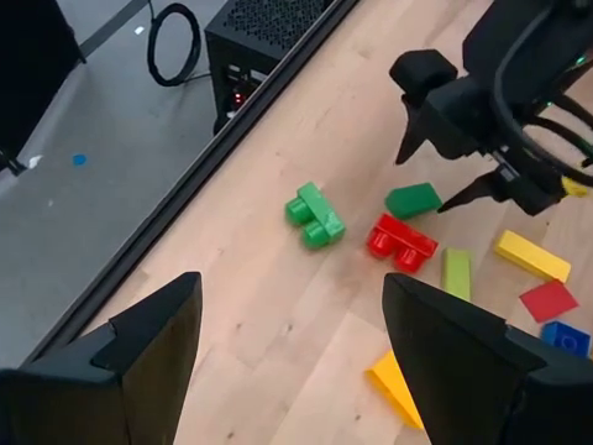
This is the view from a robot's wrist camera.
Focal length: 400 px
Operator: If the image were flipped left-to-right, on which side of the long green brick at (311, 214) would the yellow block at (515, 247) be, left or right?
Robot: Left
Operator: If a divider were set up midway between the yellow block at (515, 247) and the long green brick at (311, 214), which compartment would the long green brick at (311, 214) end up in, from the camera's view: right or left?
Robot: Left
